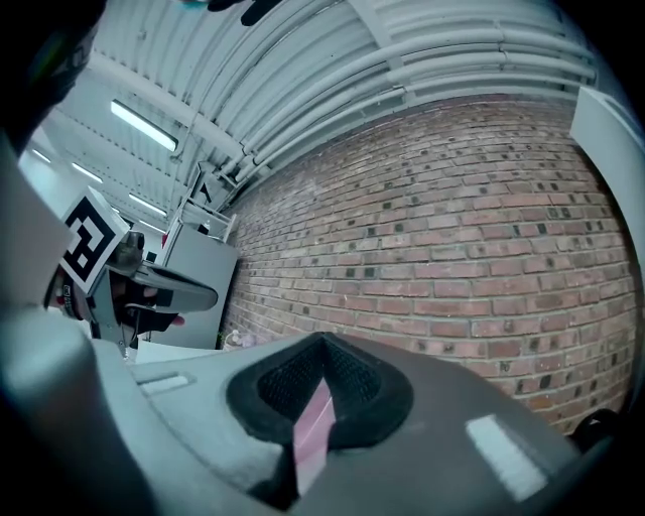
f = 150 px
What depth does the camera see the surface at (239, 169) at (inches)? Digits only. 65.6
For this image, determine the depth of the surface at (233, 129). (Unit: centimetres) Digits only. 138.5
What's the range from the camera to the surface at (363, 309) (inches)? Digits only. 20.5
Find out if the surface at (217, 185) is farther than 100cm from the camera Yes
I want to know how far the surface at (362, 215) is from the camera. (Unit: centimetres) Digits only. 67.2
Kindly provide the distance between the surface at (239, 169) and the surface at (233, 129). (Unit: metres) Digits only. 0.525
